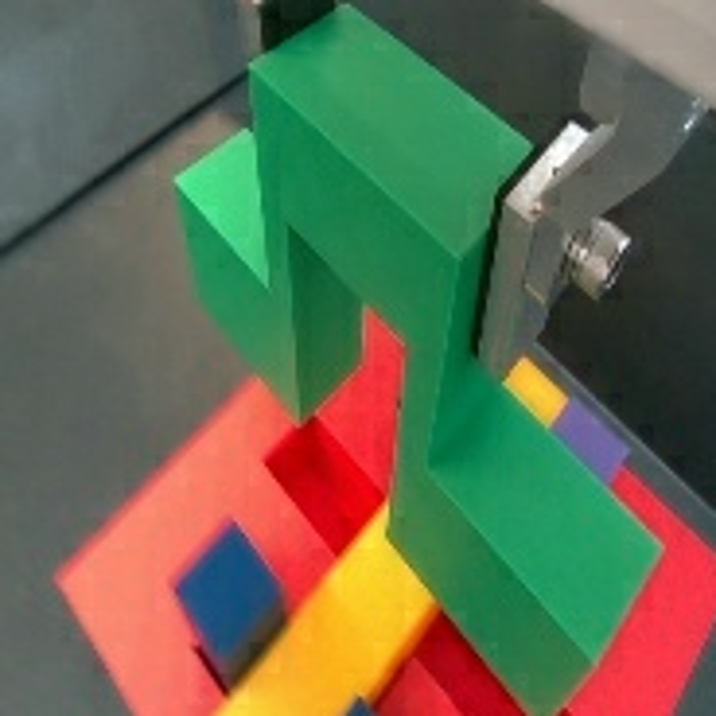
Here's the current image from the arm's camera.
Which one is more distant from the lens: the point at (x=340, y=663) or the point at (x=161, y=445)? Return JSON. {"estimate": "point at (x=161, y=445)"}
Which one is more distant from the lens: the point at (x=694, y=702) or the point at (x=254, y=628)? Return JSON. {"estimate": "point at (x=694, y=702)"}
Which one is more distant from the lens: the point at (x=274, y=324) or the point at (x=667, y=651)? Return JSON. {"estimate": "point at (x=667, y=651)"}
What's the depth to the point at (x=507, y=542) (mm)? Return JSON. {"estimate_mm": 145}
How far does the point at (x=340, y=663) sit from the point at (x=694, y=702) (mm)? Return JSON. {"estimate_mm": 205}
